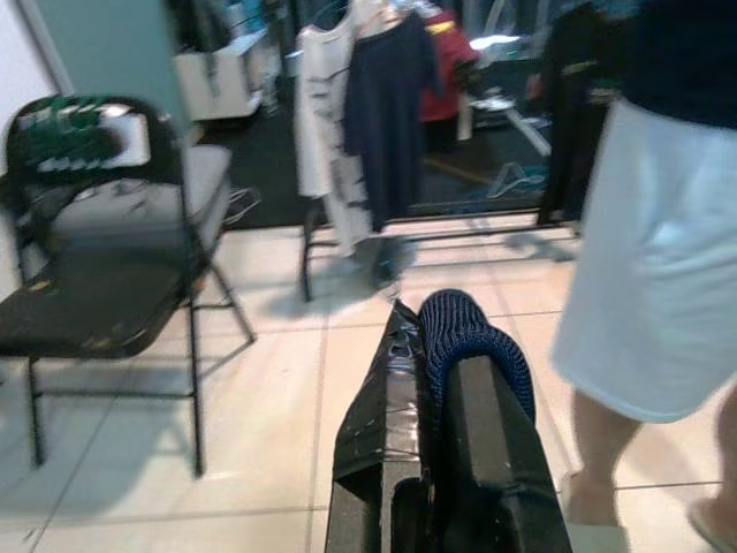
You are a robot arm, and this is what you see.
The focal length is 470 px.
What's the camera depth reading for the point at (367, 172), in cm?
The point at (367, 172) sits about 120.3 centimetres away.
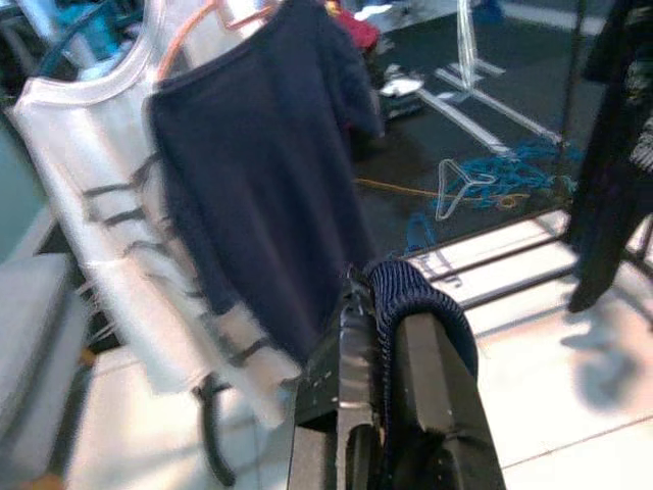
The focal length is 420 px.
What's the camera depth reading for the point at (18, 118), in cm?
The point at (18, 118) sits about 37.8 centimetres away.
